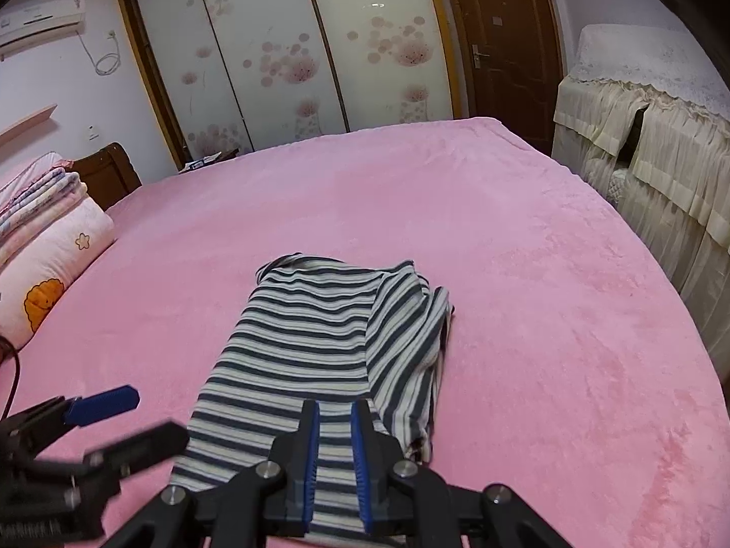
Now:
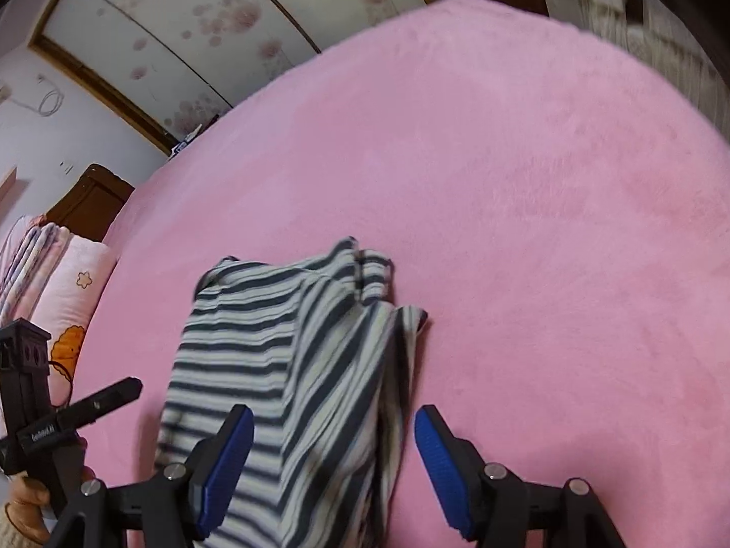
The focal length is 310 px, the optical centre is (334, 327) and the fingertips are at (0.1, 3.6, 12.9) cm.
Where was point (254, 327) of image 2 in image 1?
[330, 299]
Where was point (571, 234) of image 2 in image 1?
[535, 288]
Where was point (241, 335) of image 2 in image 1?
[317, 302]
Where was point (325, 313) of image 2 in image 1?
[405, 290]
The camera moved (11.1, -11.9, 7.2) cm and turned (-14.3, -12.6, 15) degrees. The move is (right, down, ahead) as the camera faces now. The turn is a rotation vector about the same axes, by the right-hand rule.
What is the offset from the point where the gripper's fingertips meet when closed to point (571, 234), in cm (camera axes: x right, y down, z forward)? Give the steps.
Same point in image 1: (535, 288)
Lens distortion: too large to triangulate
Depth ≈ 14.7 cm
Right of the camera ≈ 15.0 cm
Down from the camera ≈ -5.8 cm
From the fingertips = (right, down, depth) − fingertips = (15.0, -5.8, 14.7) − (0.1, 3.6, 12.9) = (14.9, -9.4, 1.8) cm
If I closed now, would that point be between the fingertips? no
